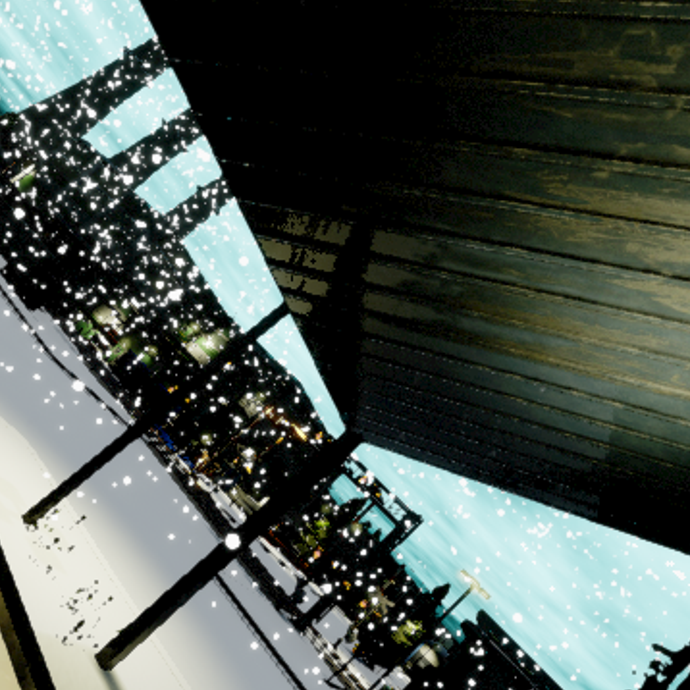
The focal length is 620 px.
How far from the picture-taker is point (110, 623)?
1055 cm

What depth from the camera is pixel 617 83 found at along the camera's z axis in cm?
369

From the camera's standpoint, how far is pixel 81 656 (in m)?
8.62

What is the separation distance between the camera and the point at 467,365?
6.87 metres

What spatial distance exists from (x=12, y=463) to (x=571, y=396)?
11725 millimetres

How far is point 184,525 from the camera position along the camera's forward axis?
2833 centimetres

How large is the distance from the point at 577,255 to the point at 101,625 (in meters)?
9.65

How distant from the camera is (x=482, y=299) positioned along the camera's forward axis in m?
5.82

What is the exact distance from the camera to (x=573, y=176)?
4305 mm

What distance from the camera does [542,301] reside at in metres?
5.45

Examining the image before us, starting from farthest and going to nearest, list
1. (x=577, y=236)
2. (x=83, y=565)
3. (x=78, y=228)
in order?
(x=78, y=228) > (x=83, y=565) > (x=577, y=236)

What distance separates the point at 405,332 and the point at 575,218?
265 centimetres

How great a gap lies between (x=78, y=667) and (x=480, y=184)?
8219 millimetres

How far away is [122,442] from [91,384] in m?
29.2

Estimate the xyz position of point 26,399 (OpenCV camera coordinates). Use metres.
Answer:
(-10.52, 1.93, 20.50)

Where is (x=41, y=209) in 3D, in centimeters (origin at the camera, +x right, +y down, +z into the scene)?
(-3571, -1549, 7573)

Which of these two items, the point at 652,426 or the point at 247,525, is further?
the point at 247,525

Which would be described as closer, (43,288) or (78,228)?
(43,288)

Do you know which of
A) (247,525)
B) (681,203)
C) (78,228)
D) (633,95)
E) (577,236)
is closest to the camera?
(633,95)

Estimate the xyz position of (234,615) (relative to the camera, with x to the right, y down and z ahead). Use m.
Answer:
(-4.07, 10.05, 21.82)

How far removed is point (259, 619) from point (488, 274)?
2235 centimetres

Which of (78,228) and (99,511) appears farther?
(78,228)

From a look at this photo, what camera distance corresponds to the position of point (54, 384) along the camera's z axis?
28.2m
